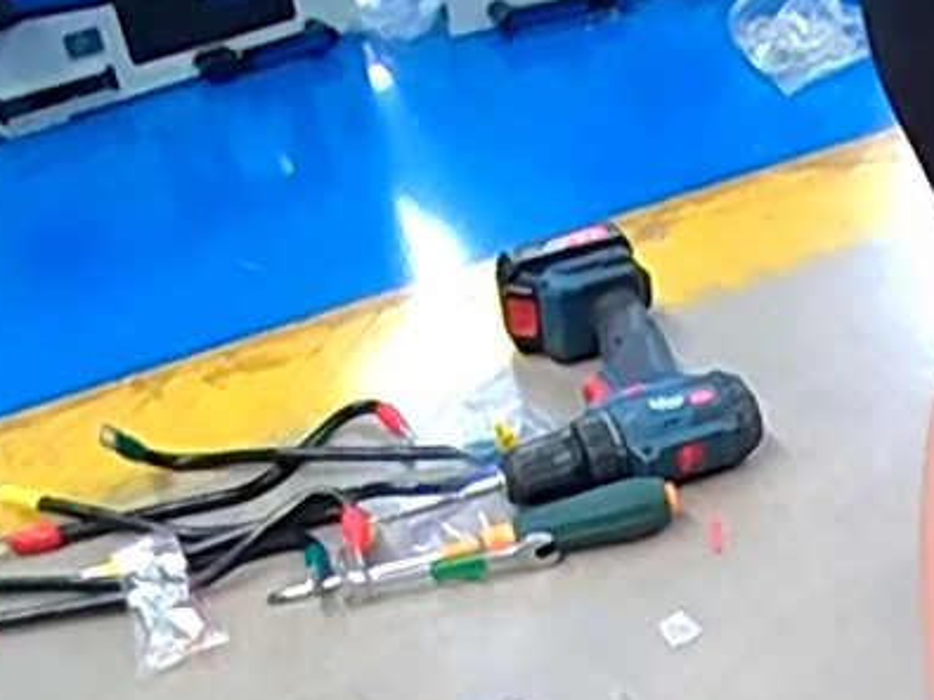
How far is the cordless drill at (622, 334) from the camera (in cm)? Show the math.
Edge pixels: (609, 222), (609, 484)
Actual size parallel to the image plane ≈ 16.3 cm
Size in pixels = 484 − 222 = 262 px
Focal length ≈ 1400 px
Distance = focal length × actual size ÷ size in pixels = 1400 × 16.3 ÷ 262 = 87.1 cm
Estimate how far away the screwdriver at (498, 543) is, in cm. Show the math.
Edge pixels: (271, 592), (677, 503)
Actual size parallel to the image plane ≈ 23.2 cm
Size in pixels = √((677 − 271)² + (592 − 503)²) = 416 px
Distance = focal length × actual size ÷ size in pixels = 1400 × 23.2 ÷ 416 = 78.1 cm
